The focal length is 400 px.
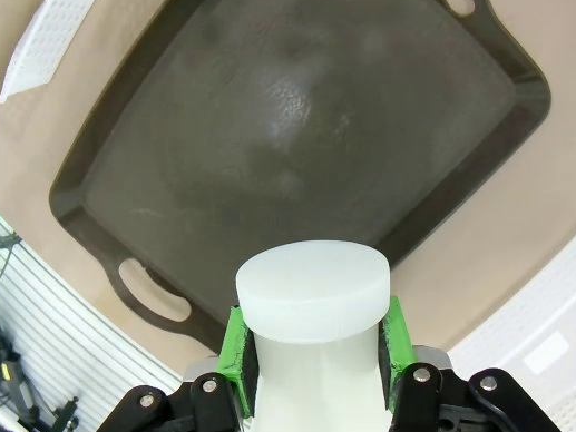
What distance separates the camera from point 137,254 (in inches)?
15.16

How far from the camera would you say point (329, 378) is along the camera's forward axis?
12.3cm

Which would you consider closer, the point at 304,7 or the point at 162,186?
the point at 304,7

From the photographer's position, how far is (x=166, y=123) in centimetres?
33.7

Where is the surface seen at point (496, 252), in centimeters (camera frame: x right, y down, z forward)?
(19.4, 3.2, 34.2)

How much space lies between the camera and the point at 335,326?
0.389ft

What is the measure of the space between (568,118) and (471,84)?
0.10 metres

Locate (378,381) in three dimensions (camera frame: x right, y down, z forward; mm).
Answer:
(31, 57, 129)

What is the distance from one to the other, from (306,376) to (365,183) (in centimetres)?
23.4

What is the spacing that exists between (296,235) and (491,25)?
0.24m

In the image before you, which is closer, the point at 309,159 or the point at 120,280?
the point at 309,159

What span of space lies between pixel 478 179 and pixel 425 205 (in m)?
0.05

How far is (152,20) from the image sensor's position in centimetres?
28.7

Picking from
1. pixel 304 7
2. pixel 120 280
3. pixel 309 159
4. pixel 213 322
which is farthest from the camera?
pixel 213 322

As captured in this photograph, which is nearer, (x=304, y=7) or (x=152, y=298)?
(x=304, y=7)

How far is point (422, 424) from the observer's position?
0.08m

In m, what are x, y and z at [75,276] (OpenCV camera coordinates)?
(-0.239, 0.065, 0.405)

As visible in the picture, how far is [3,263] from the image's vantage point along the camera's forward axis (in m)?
0.59

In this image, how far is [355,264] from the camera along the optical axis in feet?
0.46

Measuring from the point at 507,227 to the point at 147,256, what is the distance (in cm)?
34.6

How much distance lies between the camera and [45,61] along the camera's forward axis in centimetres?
30.1

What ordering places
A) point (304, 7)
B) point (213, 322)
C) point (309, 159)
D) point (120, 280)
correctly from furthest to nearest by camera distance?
point (213, 322)
point (120, 280)
point (309, 159)
point (304, 7)

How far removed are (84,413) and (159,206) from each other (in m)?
0.63
